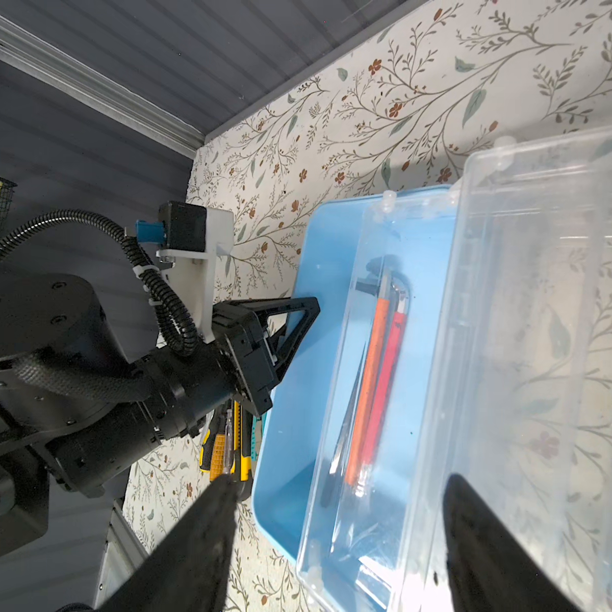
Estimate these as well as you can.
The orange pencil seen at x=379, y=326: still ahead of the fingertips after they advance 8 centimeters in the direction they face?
Yes
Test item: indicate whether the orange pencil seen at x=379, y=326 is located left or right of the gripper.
Right
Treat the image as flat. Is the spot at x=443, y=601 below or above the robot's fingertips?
Below
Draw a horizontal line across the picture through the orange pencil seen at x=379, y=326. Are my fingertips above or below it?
Below
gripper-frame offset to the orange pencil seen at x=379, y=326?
3.9 centimeters right, 7.5 centimeters down, 20.7 centimeters forward
